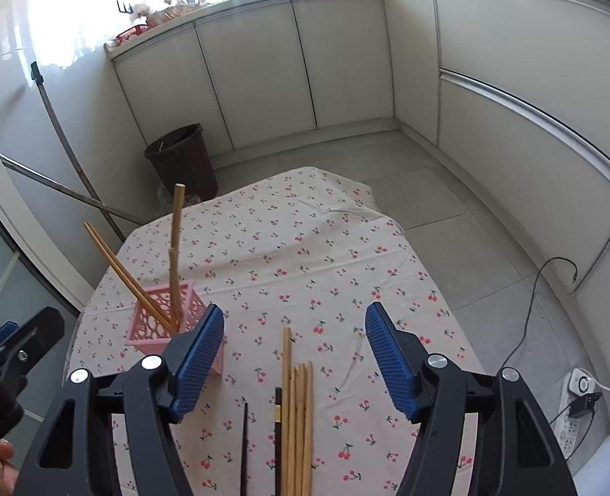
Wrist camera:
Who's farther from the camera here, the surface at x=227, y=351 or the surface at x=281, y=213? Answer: The surface at x=281, y=213
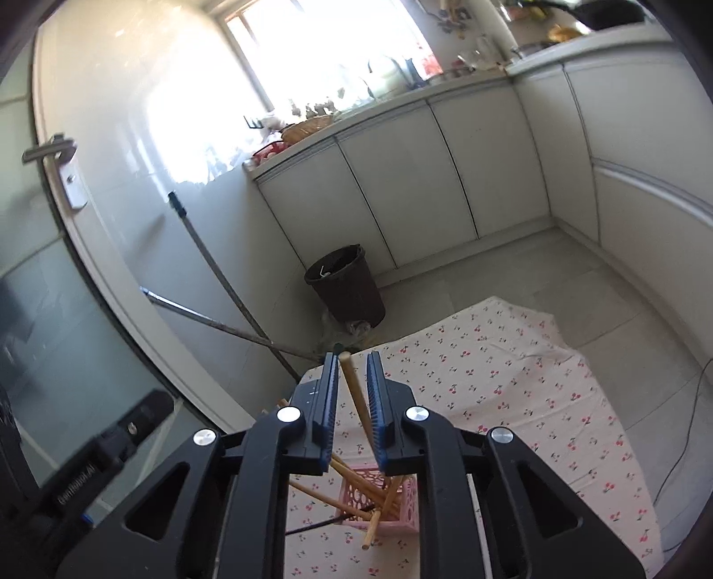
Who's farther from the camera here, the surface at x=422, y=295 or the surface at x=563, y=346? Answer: The surface at x=422, y=295
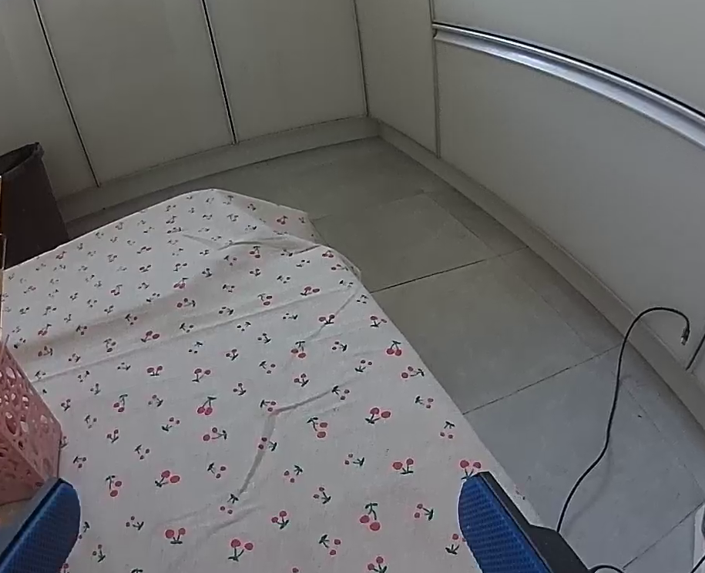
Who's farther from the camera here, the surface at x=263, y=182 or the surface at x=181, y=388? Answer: The surface at x=263, y=182
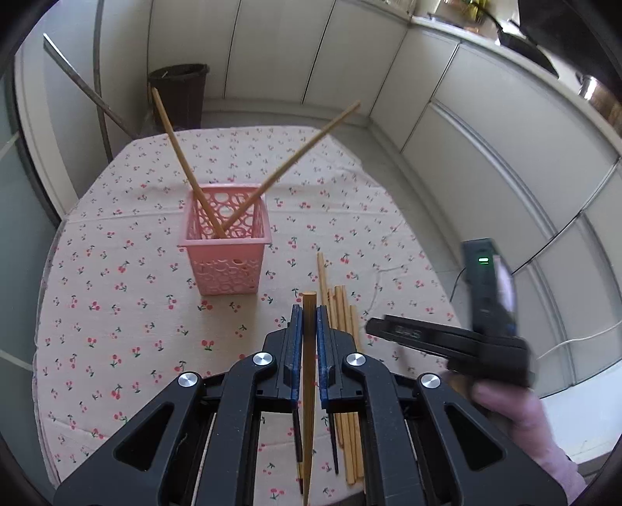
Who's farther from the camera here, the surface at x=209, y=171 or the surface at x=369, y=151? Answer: The surface at x=369, y=151
